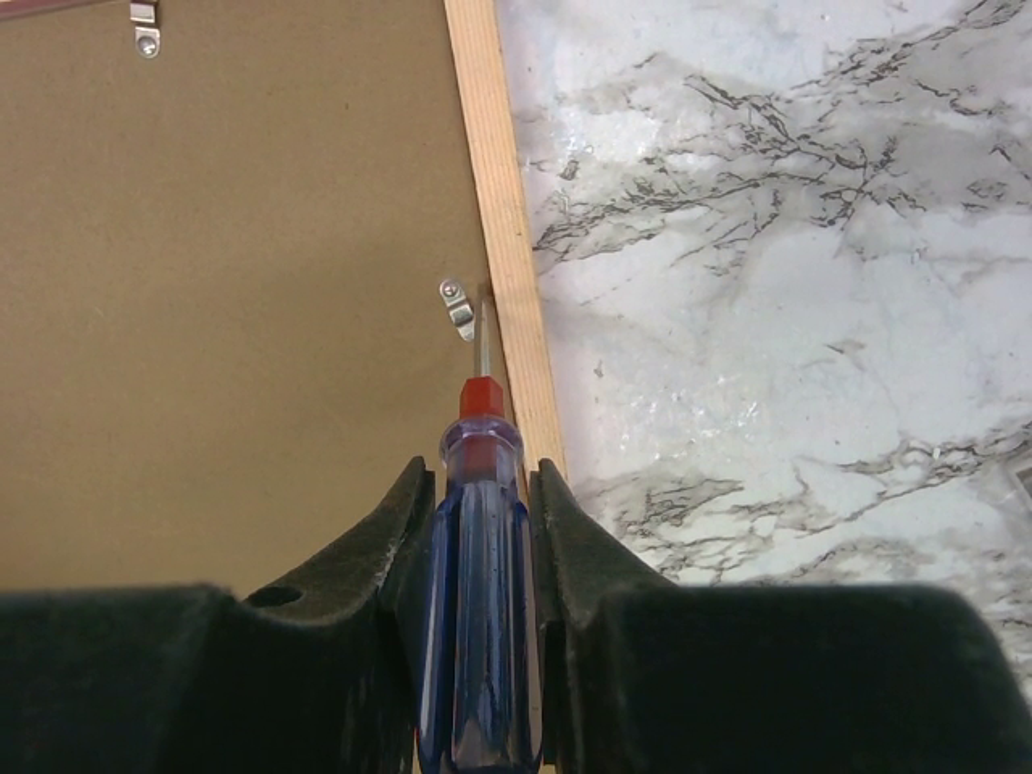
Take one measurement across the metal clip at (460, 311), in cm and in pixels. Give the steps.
Actual size ~ 2.4 cm
Opposite edges: (446, 279), (473, 339)
Size in pixels = sqrt((473 - 446)**2 + (339 - 279)**2) = 66 px
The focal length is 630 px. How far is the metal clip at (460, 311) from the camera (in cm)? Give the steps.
Distance = focal length * actual size / size in pixels = 630 * 2.4 / 66 = 22.9 cm
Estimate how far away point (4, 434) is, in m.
0.241
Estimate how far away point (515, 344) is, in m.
0.231
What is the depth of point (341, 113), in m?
0.213
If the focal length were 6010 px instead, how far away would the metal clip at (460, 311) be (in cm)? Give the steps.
Distance = focal length * actual size / size in pixels = 6010 * 2.4 / 66 = 218.5 cm
